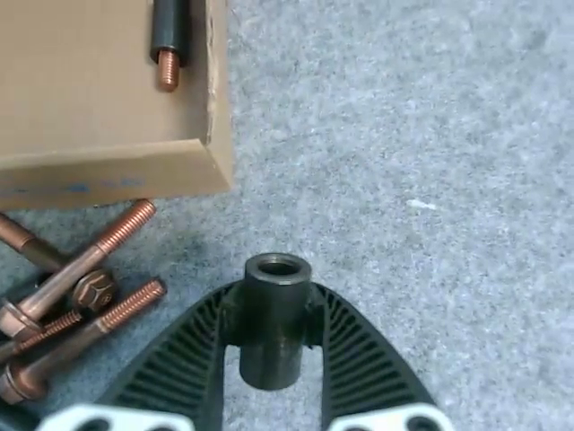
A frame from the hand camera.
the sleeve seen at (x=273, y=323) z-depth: 112 mm
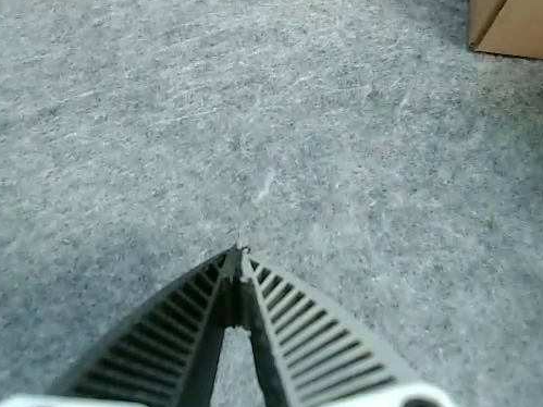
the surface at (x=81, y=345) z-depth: 160 mm
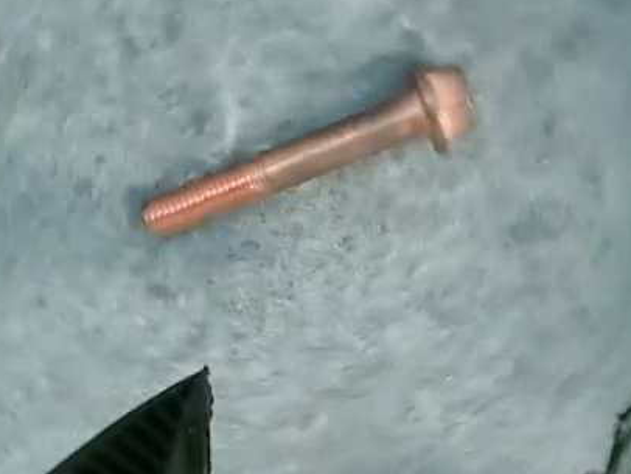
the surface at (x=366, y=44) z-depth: 152 mm
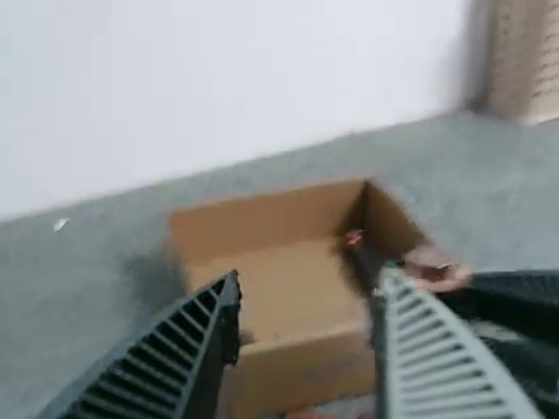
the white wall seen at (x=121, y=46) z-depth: 467 mm
